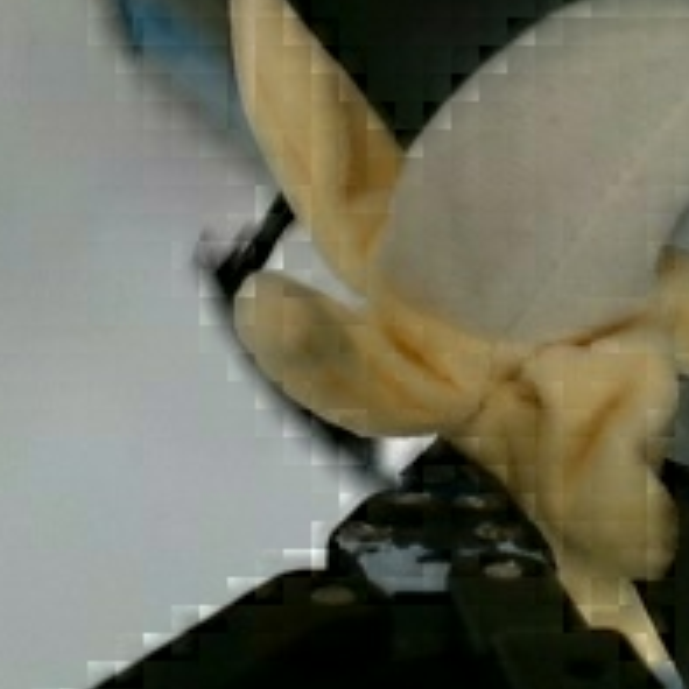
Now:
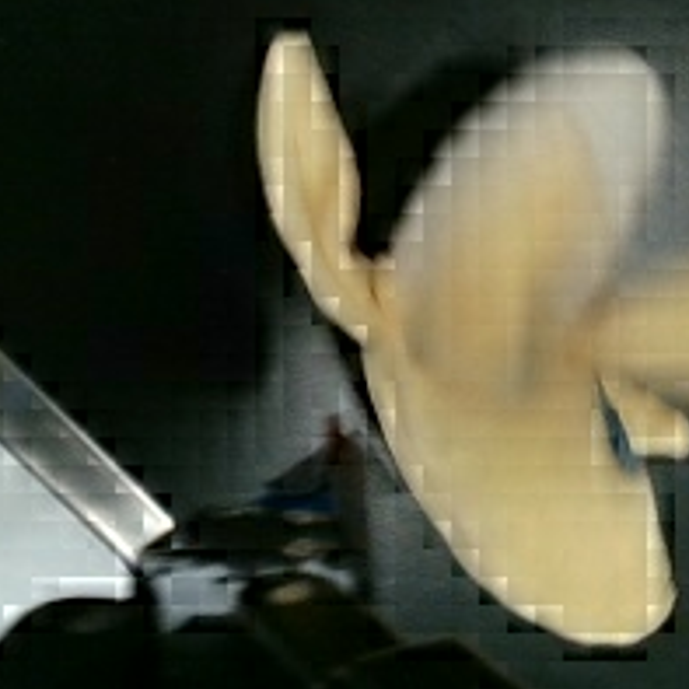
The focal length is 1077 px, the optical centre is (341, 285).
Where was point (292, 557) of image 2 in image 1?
on the gripper
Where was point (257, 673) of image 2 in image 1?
on the gripper
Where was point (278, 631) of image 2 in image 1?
on the gripper
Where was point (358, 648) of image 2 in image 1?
on the gripper
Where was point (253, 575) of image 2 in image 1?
on the gripper
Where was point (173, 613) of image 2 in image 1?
on the gripper
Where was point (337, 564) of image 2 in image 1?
on the gripper
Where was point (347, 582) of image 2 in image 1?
on the gripper
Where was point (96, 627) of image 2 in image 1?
on the gripper
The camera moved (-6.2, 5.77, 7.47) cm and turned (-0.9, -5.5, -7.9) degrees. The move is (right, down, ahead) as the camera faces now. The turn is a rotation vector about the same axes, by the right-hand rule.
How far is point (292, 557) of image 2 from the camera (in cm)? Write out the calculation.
Match in image 1: it moves with the camera, so can't triangulate
Depth by eye ≈ 11.7 cm
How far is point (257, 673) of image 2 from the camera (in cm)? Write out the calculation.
Match in image 1: it moves with the camera, so can't triangulate
Depth by eye ≈ 10.2 cm
